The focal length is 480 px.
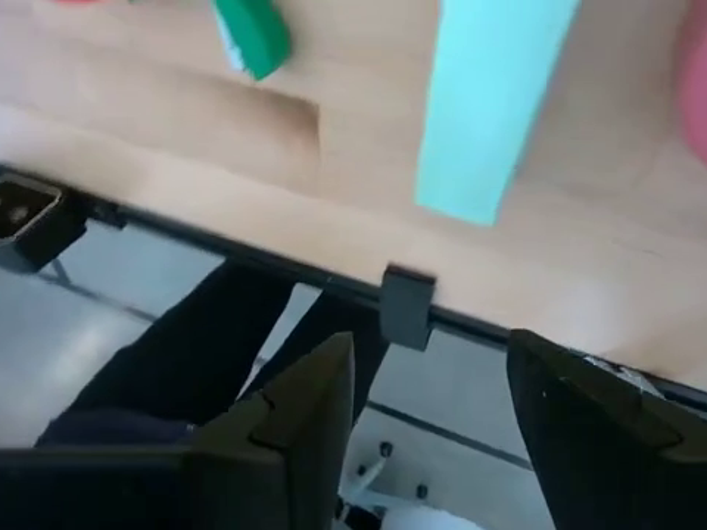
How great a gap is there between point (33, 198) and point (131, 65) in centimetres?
11.6

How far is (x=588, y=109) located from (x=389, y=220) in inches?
3.68

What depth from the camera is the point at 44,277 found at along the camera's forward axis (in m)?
2.416

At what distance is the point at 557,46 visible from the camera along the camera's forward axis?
100 mm

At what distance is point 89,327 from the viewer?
2639mm

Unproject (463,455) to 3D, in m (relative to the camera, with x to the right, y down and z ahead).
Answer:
(0.448, 0.776, 1.902)

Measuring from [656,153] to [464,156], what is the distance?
7.2 cm

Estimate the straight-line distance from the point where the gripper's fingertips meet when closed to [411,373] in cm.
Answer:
165.1

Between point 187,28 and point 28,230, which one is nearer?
point 187,28

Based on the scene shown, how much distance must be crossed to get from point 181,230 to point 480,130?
0.662 feet

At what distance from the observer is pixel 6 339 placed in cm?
318.4

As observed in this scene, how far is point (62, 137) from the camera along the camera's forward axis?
0.857 ft

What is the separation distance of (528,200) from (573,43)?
6.0cm

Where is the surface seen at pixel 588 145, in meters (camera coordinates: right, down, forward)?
(0.081, -0.041, 0.158)

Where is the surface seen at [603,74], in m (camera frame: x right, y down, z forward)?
(0.077, -0.059, 0.142)

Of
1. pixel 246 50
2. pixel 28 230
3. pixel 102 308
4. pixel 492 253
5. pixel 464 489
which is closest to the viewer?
pixel 246 50

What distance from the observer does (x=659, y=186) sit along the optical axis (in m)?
0.158

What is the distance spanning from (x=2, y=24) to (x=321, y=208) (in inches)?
6.43

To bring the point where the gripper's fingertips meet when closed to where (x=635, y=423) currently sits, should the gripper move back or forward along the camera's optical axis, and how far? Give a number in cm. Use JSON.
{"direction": "back", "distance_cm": 4.7}

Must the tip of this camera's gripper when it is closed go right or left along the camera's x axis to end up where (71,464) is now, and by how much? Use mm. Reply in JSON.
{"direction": "left", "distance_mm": 38}

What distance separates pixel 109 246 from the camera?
198.2cm

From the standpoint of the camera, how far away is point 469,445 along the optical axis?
187.4 cm

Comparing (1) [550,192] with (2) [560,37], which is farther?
(1) [550,192]

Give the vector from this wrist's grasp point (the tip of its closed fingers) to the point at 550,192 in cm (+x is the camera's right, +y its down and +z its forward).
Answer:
(5.7, -4.7, 6.8)

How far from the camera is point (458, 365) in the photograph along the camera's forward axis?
158.0cm

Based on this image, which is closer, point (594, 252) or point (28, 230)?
point (594, 252)

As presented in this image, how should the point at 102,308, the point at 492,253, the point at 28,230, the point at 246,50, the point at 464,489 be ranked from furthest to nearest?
the point at 102,308
the point at 464,489
the point at 28,230
the point at 492,253
the point at 246,50
